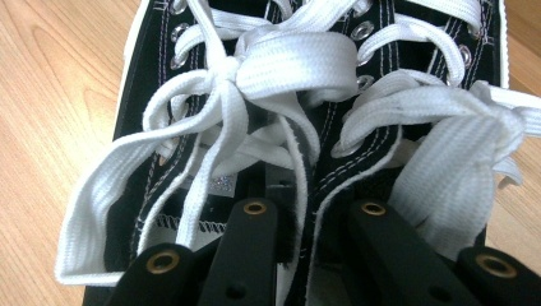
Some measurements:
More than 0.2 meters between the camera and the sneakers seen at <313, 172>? No.
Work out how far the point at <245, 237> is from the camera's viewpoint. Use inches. The point at <245, 237> has a depth from the camera of 2.5 inches.
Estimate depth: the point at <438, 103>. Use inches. The point at <438, 103> lies at roughly 3.1 inches from the camera.
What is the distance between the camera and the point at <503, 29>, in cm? Measured from the camera, the point at <503, 29> is 11.1 centimeters away.
